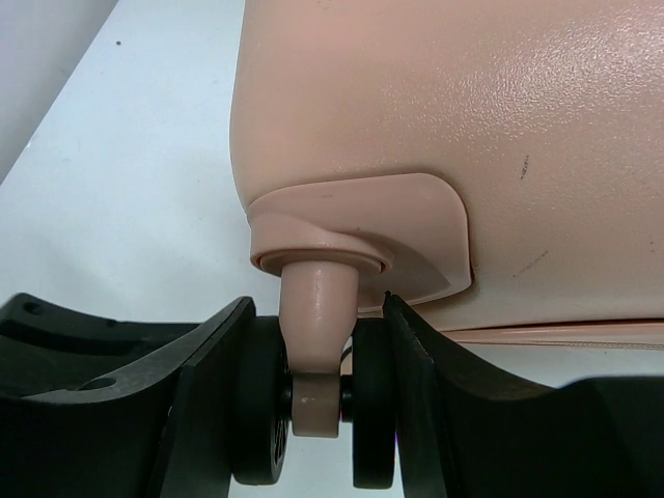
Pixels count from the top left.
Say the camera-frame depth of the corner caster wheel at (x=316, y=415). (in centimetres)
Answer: 11.2
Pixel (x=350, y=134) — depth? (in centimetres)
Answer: 10.6
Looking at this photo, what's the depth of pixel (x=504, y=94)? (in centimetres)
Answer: 9.5
